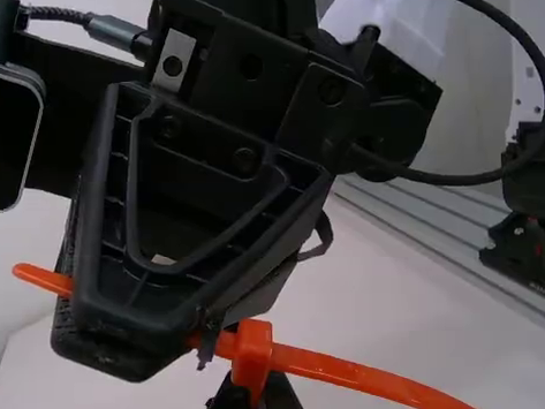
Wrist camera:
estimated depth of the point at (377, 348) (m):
0.503
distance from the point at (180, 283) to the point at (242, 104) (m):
0.081
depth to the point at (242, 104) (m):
0.141
